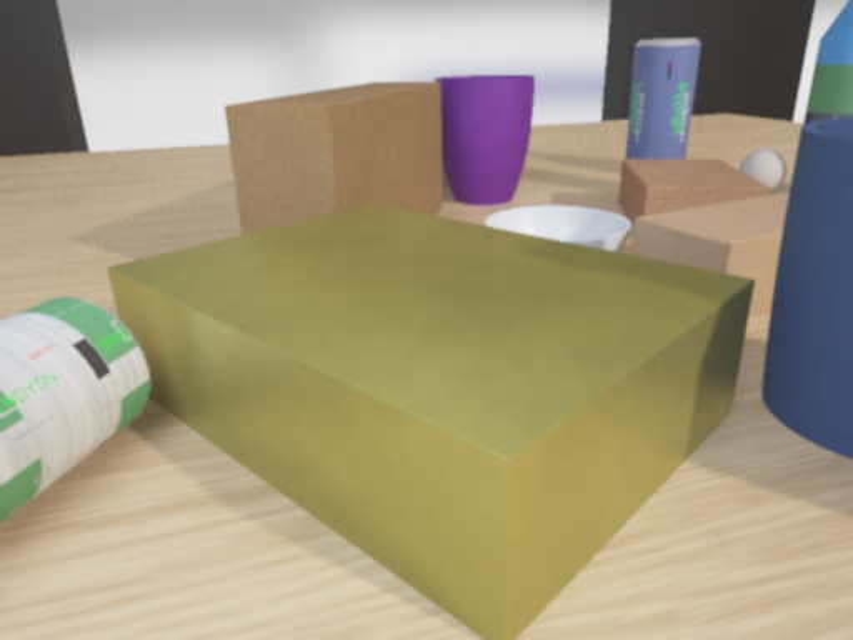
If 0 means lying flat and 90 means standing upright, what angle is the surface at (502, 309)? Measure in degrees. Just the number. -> 0
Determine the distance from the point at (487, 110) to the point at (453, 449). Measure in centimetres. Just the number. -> 44.3
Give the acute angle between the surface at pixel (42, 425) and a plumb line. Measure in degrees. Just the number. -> 11
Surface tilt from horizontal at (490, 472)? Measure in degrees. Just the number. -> 90
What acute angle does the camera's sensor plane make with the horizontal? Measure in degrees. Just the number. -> 67
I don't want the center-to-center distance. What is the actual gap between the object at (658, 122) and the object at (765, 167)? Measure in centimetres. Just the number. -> 5.1
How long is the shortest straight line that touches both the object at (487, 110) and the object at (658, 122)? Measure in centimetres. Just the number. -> 9.0
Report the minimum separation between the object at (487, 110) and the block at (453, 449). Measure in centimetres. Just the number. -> 22.3
